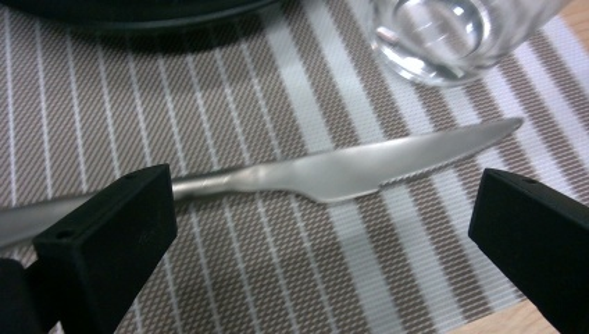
Prompt: Which is closer to where the photo was taken from, point x=220, y=285 or the striped placemat at x=229, y=105? Format: JSON
Response: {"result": "point x=220, y=285"}

Prompt: Using depth, how far is the knife at x=334, y=170 from the striped placemat at x=229, y=105, in cm? Format: JSON
Response: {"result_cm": 5.4}

Prompt: which one closer to camera, point x=545, y=50 or point x=81, y=148? Format: JSON
Response: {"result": "point x=81, y=148"}

Prompt: Camera distance of point x=242, y=295, in cm? Format: JSON
Response: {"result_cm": 10.8}

Prompt: Could you estimate how far point x=407, y=260 is from the camera, in cm? Format: JSON
Response: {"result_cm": 11.4}

Prompt: Tell me the distance from the viewpoint to the knife at x=334, y=170. (Unit: cm) Format: JSON
Response: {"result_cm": 12.0}

Prompt: What is the depth value of point x=432, y=117, in cm? Format: JSON
Response: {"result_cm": 13.4}

Prompt: Can you tell how far point x=521, y=46 is from the camera, in cm? Format: JSON
Response: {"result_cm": 14.9}

